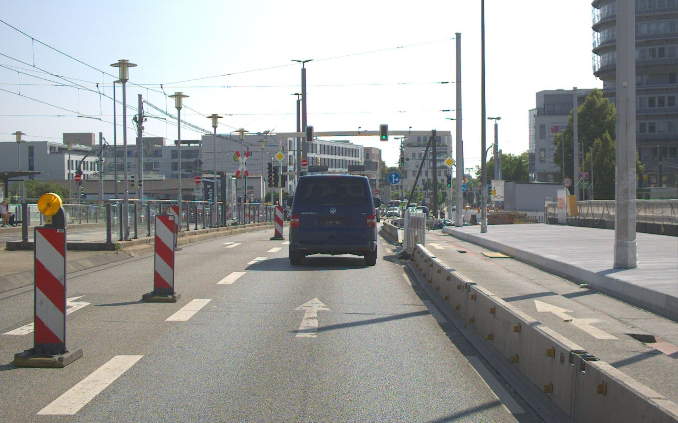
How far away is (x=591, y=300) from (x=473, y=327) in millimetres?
5906

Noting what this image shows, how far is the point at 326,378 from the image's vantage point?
10.0 meters

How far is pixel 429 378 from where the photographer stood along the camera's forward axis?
33.1ft

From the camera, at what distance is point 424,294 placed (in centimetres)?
1852

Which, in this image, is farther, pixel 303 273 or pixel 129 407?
pixel 303 273

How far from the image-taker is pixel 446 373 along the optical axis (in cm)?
1031

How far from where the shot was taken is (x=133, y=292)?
718 inches

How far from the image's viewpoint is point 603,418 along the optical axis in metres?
6.96

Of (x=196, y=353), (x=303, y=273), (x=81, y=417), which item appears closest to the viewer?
(x=81, y=417)

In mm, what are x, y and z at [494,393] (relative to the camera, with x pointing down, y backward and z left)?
(1420, -9274, -1210)

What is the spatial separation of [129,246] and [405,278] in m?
8.24

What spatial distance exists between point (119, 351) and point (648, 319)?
7607 mm

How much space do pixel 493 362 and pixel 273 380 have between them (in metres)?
2.28

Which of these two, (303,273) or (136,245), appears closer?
(303,273)

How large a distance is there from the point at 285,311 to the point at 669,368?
20.2ft

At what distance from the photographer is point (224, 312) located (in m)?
15.4

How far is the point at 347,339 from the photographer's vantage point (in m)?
12.7

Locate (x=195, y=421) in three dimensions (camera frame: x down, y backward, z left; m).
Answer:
(1.43, -8.15, 0.95)

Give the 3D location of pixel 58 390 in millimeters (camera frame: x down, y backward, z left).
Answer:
(1398, -9288, 2140)

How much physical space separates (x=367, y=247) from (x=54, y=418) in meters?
16.7

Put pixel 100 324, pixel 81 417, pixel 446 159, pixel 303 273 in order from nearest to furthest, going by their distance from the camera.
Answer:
1. pixel 81 417
2. pixel 100 324
3. pixel 303 273
4. pixel 446 159

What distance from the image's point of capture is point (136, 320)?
47.2 ft

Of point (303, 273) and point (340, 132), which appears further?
point (340, 132)
